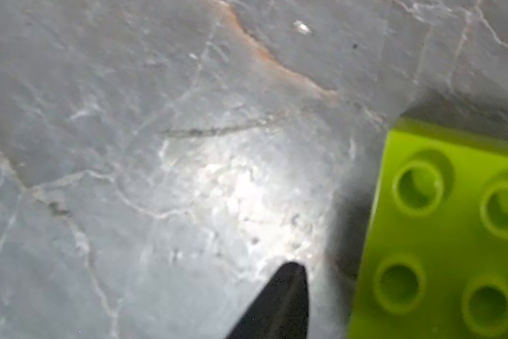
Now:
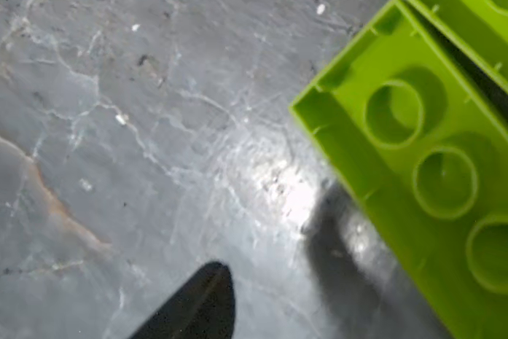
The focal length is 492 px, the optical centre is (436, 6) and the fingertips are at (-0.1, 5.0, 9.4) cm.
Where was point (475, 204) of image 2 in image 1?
out of view
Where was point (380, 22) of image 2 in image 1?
out of view
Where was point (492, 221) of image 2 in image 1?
out of view
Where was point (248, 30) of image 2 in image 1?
out of view
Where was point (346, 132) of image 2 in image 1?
out of view
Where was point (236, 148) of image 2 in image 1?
out of view
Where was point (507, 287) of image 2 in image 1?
out of view
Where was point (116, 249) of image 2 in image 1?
[344, 96]
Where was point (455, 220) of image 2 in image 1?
out of view
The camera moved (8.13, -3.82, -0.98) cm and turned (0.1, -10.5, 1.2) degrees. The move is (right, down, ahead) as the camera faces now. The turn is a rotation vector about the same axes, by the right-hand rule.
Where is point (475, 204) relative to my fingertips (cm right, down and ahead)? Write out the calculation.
In image 1: out of view, so can't triangulate
Estimated depth ≈ 9.6 cm
Right of the camera ≈ 0.8 cm
Down from the camera ≈ 3.6 cm
From the fingertips = (right, down, depth) − fingertips = (0.8, 3.6, 9.6) − (-0.1, 5.0, 9.4) = (0.9, -1.4, 0.2) cm
Would closing now pinch that exact spot? maybe
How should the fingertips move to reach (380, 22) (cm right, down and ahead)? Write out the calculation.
In image 1: out of view, so can't triangulate
Estimated depth ≈ 9.9 cm
Right of the camera = (x − centre x) × depth ÷ focal length = (380 − 436) × 9.9 ÷ 492 = -1.1 cm
Down from the camera = (y − centre y) × depth ÷ focal length = (22 − 6) × 9.9 ÷ 492 = 0.3 cm
From the fingertips = (right, down, depth) − fingertips = (-1.1, 0.3, 9.9) − (-0.1, 5.0, 9.4) = (-1.0, -4.7, 0.5) cm
Would closing now pinch that exact spot? no
